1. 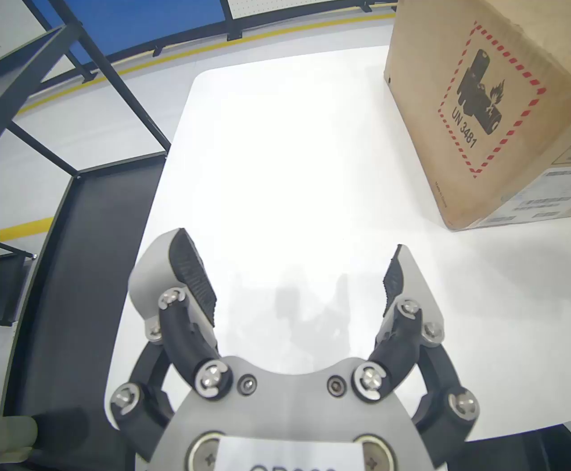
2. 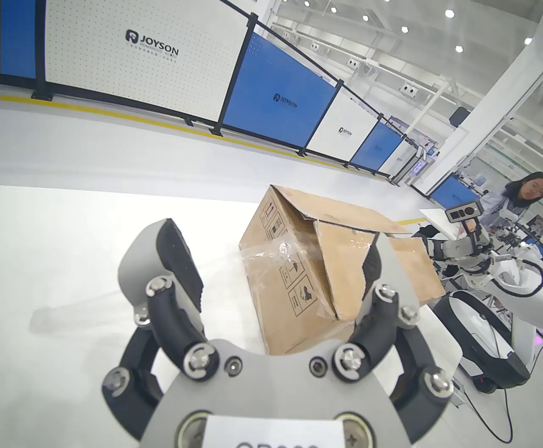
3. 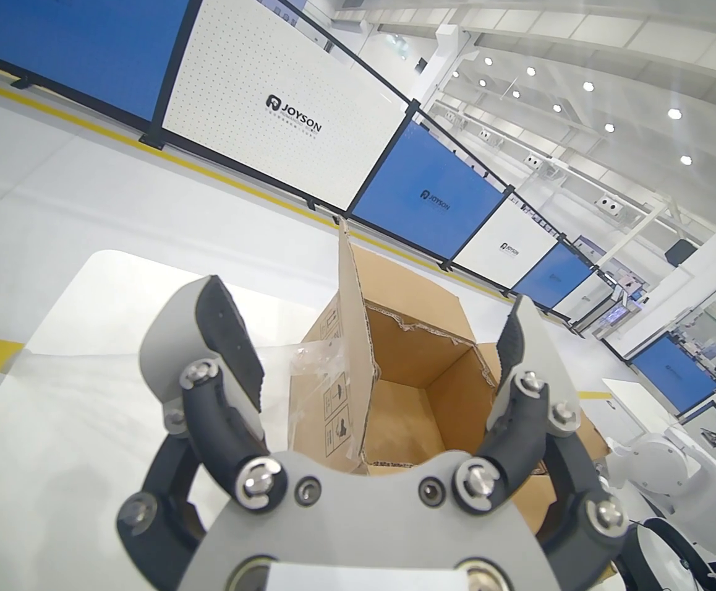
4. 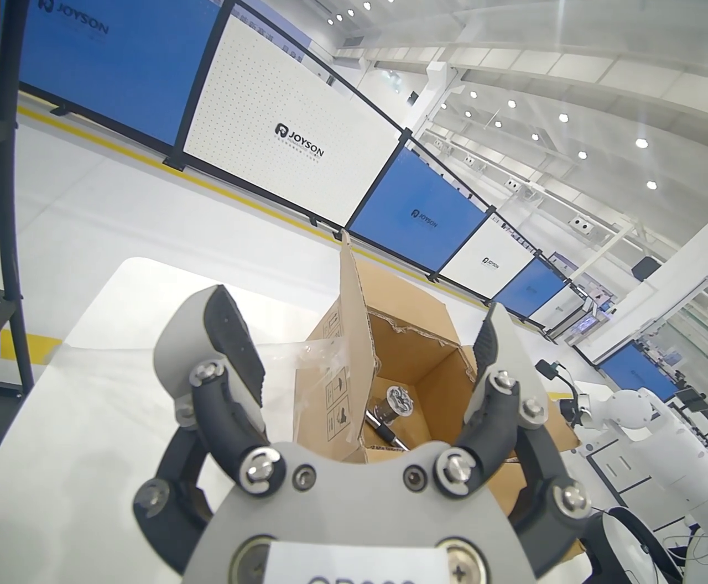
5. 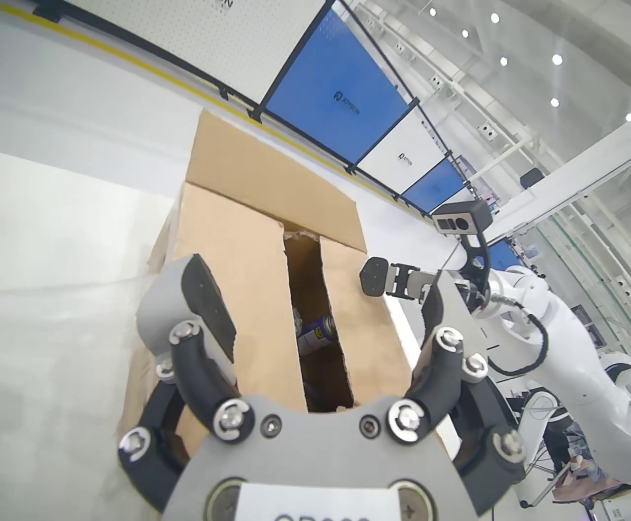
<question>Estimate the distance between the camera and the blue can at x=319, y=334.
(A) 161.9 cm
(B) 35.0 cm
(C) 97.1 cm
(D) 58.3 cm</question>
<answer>(B)</answer>
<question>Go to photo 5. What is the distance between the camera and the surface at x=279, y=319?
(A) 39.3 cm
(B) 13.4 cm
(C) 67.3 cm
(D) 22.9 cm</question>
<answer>(D)</answer>
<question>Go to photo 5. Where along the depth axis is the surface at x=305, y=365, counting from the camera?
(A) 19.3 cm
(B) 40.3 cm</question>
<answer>(B)</answer>
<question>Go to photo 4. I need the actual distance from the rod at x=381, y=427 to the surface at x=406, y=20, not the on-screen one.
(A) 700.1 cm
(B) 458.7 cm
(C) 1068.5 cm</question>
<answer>(C)</answer>
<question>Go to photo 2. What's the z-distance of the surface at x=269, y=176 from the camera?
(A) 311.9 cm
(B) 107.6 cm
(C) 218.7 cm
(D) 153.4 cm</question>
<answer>(C)</answer>
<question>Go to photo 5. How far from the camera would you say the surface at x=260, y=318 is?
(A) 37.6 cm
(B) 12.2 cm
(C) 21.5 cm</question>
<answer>(C)</answer>
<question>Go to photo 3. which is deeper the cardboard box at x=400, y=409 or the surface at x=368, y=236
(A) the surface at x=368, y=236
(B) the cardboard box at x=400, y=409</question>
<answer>(A)</answer>
